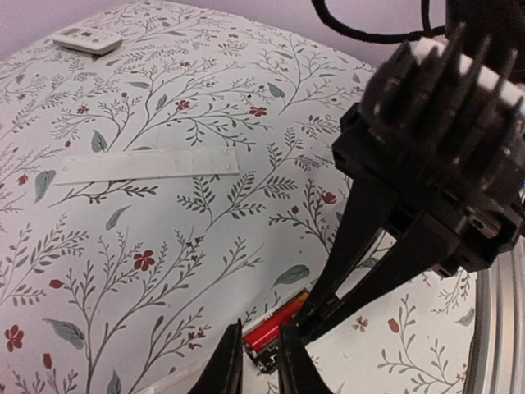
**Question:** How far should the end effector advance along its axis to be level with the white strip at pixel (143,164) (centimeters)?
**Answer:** Approx. 13 centimetres.

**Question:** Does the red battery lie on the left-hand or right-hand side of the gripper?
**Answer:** Hmm, right.

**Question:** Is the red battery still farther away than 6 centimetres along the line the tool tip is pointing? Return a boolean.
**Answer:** False

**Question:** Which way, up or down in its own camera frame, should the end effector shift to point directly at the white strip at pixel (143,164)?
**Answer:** Up, as the camera sees it.

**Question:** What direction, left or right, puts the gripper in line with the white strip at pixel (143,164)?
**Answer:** I'm going with left.

